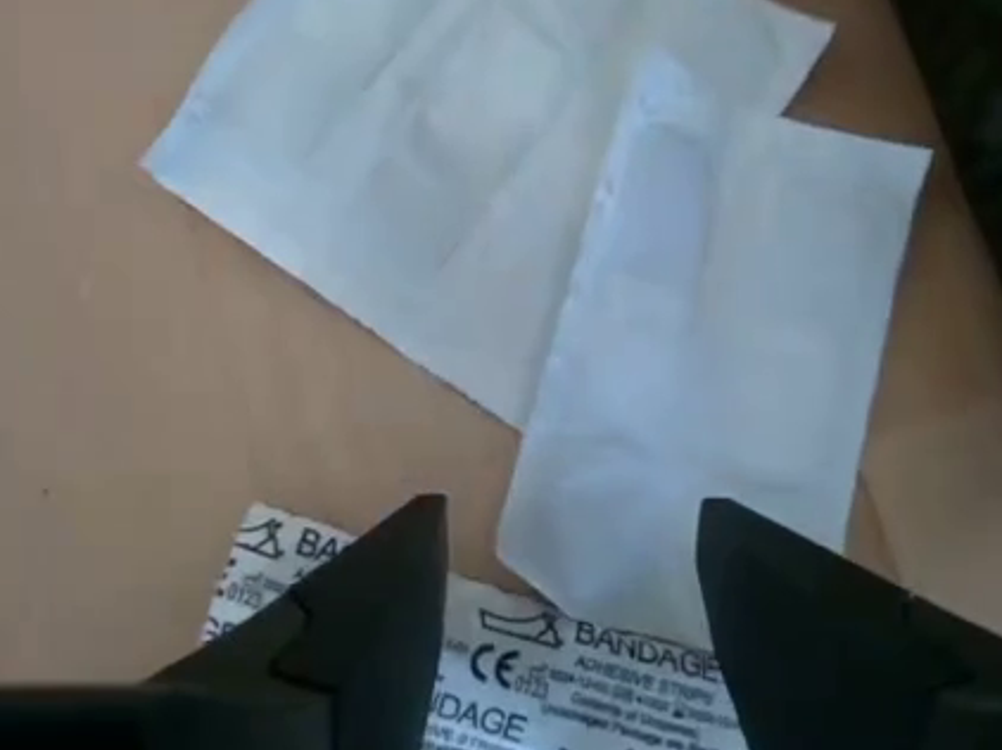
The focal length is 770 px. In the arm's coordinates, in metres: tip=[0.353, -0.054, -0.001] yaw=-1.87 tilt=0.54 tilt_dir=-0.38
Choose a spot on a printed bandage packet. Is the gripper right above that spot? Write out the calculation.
Printed bandage packet: at (537, 665)
Going straight down, the gripper lands at: (570, 531)
Offset right in the image ≈ -0.005 m
Offset up in the image ≈ -0.020 m
Image right, in the arm's axes = (cos(yaw), sin(yaw)) = (cos(-1.87), sin(-1.87)) = (-0.295, -0.956)
Image up, in the arm's axes = (-sin(yaw), cos(yaw)) = (0.956, -0.295)
Move = offset right · image right + offset up · image up = -0.005 · (-0.295, -0.956) + (-0.020) · (0.956, -0.295) = (-0.018, 0.011) m
New position = tip + move = (0.353, -0.054) + (-0.018, 0.011) = (0.335, -0.043) m
Length of the move = √((-0.018)² + 0.011²) = 0.021 m
Lined up (within 0.02 m)? 0.021 ≥ 0.02, so no
